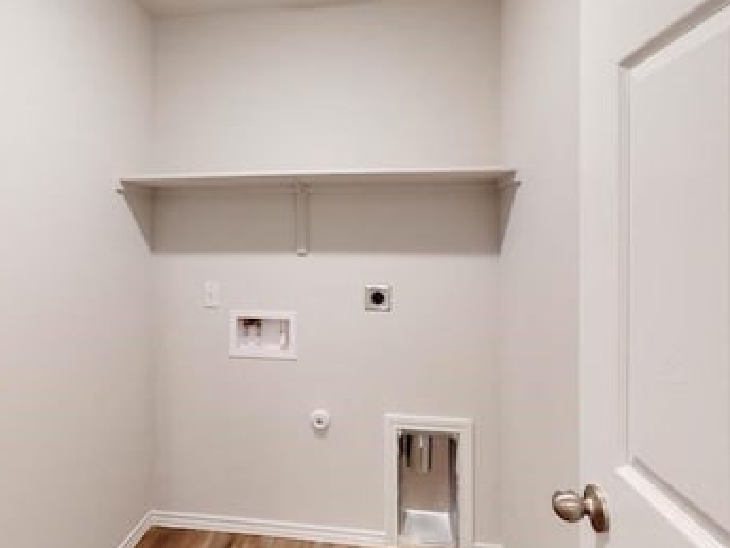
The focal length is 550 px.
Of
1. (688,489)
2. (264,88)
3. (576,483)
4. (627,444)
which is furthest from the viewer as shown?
(264,88)

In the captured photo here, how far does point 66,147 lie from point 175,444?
4.64 feet

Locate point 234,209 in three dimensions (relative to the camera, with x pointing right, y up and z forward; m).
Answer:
(-0.60, 0.30, 2.39)

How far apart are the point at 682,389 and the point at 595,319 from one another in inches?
8.8

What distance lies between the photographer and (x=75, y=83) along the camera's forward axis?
1799mm

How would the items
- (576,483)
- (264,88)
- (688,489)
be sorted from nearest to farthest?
(688,489), (576,483), (264,88)

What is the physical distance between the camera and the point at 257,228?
2392 millimetres

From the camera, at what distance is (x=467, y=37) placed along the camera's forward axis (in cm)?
229

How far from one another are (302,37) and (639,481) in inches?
84.7

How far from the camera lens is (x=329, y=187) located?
235cm

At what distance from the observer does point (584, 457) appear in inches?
36.8

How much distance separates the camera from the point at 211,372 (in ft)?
8.06

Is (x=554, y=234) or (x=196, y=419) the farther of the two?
(x=196, y=419)

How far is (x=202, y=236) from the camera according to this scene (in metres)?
2.42

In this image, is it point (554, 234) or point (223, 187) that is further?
point (223, 187)

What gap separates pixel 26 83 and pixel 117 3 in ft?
2.41

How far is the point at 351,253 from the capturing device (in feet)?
7.78

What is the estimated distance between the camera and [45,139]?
5.42 feet

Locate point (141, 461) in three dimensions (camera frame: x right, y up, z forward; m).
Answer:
(-1.00, -0.82, 2.38)

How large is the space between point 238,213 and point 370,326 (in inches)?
30.1

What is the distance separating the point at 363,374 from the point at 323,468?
451 mm

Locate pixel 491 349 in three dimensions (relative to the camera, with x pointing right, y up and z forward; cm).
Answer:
(51, -30, 236)

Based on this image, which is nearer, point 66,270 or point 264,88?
point 66,270
